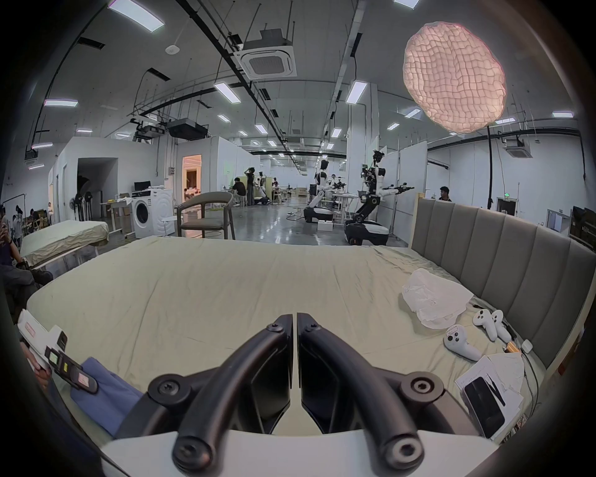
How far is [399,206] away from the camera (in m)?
3.012

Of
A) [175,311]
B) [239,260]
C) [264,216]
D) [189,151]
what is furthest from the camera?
[189,151]

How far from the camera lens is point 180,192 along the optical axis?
6505 millimetres

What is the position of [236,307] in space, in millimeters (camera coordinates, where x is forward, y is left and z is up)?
(466, 179, -198)

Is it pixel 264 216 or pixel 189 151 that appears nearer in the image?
pixel 264 216

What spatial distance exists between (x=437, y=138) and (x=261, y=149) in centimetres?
824.5

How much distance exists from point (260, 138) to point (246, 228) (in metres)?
5.699

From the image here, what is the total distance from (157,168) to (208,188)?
271.9cm

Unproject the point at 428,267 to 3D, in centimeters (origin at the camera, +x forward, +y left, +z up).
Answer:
(74.7, -67.1, -14.6)

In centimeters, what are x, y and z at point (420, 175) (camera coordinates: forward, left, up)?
(221.5, -190.9, 98.5)

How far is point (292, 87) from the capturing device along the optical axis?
506.7 cm

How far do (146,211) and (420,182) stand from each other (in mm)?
4419

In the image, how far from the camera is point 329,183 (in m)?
4.046

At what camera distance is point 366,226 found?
8.305 feet

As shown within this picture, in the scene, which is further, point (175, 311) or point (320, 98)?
point (320, 98)

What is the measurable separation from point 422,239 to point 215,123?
339.66 inches

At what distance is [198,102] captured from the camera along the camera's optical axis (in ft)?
16.215

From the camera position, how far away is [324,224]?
3.533 meters

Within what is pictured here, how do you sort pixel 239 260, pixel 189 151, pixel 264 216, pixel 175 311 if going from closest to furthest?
pixel 175 311 → pixel 239 260 → pixel 264 216 → pixel 189 151

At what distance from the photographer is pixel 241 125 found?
6.776 meters

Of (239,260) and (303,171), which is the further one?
(303,171)

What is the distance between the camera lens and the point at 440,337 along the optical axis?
327 mm

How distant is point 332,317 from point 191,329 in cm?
37.7
